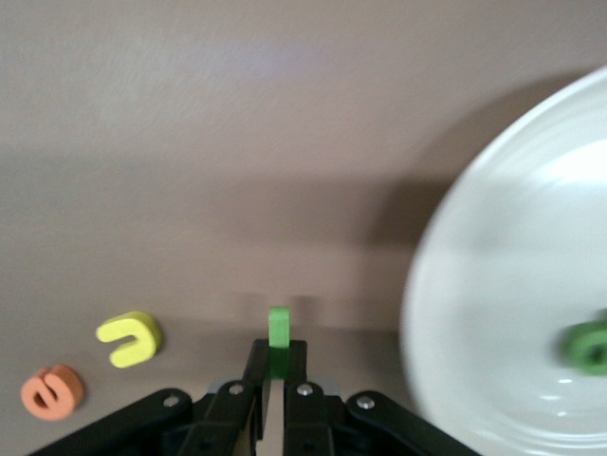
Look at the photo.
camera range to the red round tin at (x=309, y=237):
not in frame
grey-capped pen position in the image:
not in view
beige plate (x, y):
(x=503, y=284)
distance camera to the spot at pixel (x=50, y=372):
7 in
